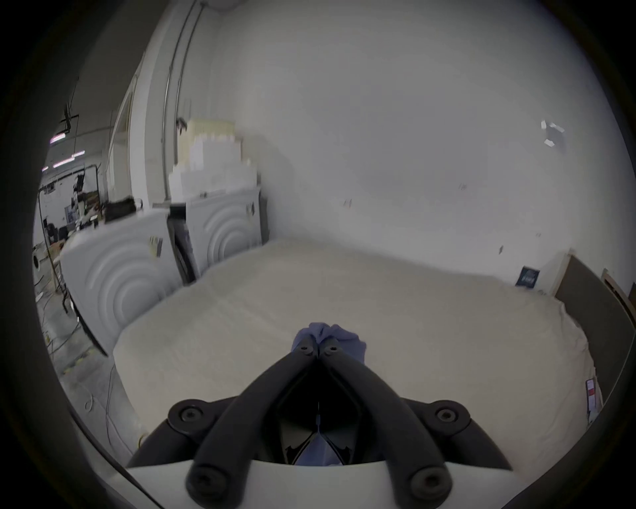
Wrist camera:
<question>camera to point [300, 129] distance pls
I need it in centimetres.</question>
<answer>103.2 cm</answer>
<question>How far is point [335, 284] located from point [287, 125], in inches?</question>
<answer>42.3 in</answer>
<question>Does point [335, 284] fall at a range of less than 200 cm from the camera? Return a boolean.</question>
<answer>true</answer>
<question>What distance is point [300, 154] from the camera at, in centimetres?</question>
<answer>110.4 cm</answer>
